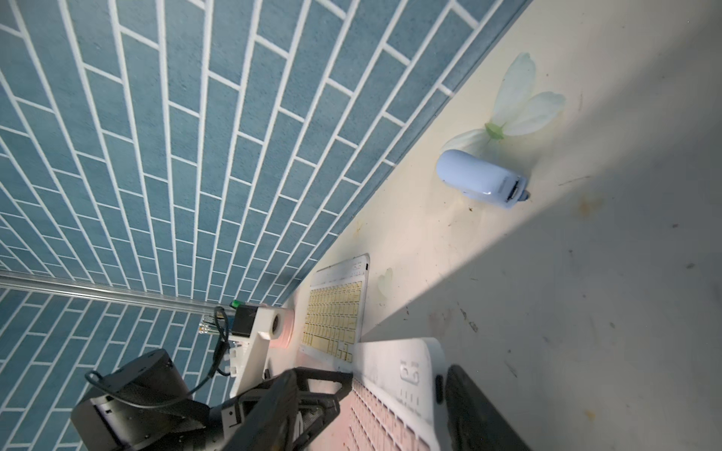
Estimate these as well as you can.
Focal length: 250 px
Compare the spot at (391, 277) with the spot at (476, 226): which one is closer to the camera?
Options: the spot at (391, 277) | the spot at (476, 226)
the spot at (476, 226)
What's nearer the camera in this picture, the spot at (578, 177) or the spot at (138, 250)?
Options: the spot at (138, 250) | the spot at (578, 177)
the spot at (578, 177)
Of the spot at (368, 154) and the spot at (430, 327), is the latter farther from the camera?
Options: No | Yes
No
depth of the spot at (245, 194)
Options: 16 centimetres | 27 centimetres | 45 centimetres
45 centimetres
how far is it the spot at (368, 154) to the spot at (578, 177)
Options: 28 centimetres | 16 centimetres
28 centimetres
